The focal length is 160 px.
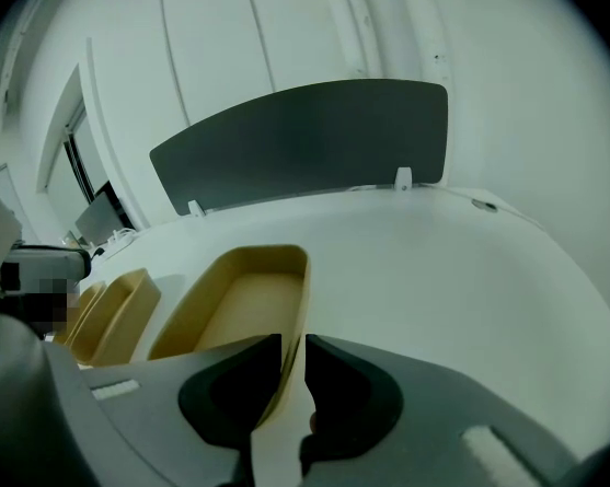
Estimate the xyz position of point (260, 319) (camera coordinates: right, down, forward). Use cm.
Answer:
(-4.4, 7.4, 14.8)

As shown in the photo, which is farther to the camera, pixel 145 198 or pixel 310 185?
pixel 145 198

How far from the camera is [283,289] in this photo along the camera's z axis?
0.17 m

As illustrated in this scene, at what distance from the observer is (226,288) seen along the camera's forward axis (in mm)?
179

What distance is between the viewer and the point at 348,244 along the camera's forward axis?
0.24 meters

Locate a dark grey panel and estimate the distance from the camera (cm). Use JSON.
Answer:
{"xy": [302, 142], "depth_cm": 34.4}

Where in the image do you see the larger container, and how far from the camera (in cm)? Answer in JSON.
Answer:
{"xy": [237, 300], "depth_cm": 16.9}

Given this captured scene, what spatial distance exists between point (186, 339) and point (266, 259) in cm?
12.1

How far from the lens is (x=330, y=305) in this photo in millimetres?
163

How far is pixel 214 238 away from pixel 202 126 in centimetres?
28.6

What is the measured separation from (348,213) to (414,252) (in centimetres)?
14.4

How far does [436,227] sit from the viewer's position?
0.24 metres

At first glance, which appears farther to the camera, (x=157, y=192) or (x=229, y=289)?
(x=157, y=192)

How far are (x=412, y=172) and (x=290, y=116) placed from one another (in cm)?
30.8

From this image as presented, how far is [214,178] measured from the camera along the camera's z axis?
0.40 m

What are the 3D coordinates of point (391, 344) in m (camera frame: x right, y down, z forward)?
(0.077, 0.086, 0.121)

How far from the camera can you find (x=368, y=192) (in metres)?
0.40

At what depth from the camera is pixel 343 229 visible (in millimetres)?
273

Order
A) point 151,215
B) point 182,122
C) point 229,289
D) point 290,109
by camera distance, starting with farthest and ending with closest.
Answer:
point 151,215
point 182,122
point 290,109
point 229,289
